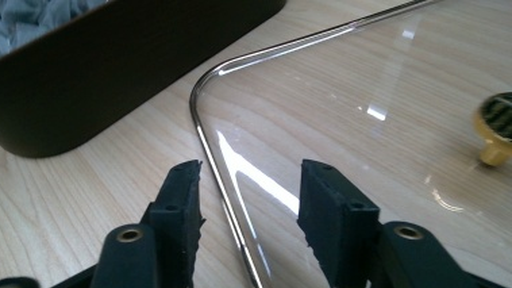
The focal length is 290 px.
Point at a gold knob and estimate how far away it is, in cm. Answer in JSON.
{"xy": [493, 116], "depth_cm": 11.8}
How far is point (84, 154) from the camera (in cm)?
17.3
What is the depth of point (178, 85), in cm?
19.7
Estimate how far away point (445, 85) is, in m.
0.168
